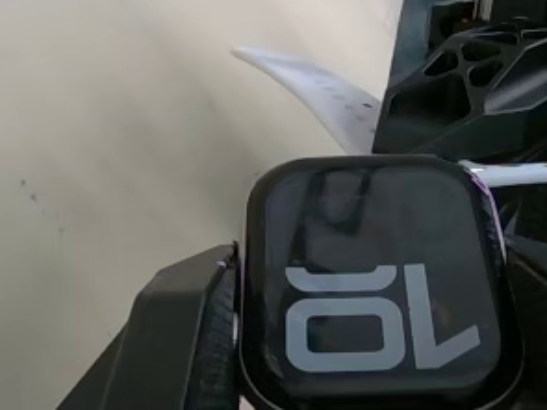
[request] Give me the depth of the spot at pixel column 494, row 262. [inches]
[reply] 3.6
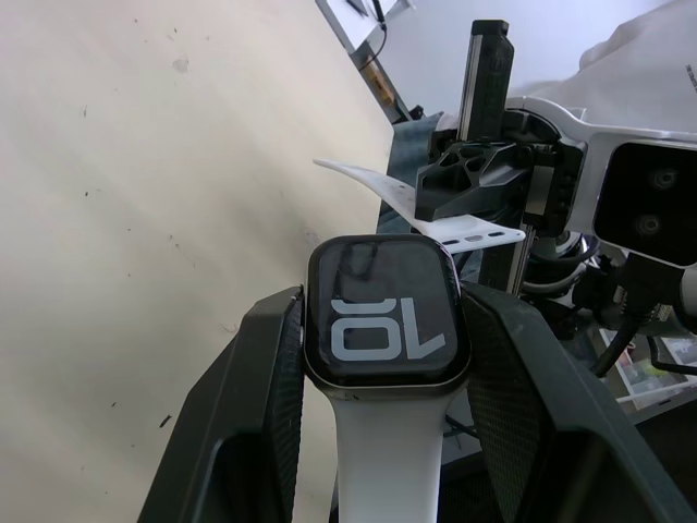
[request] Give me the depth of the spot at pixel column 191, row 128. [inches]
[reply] 9.0
